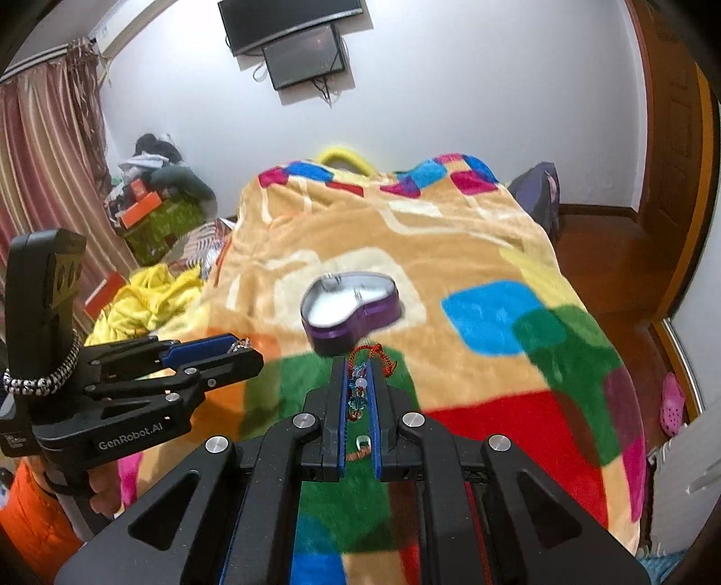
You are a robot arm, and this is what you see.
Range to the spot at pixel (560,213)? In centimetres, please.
136.5
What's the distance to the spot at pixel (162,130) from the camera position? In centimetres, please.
133.5
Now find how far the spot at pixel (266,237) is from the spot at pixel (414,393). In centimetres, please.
53.1
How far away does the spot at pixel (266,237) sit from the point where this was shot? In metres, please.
0.618
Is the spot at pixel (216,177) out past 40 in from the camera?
Yes
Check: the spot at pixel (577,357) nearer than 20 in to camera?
Yes
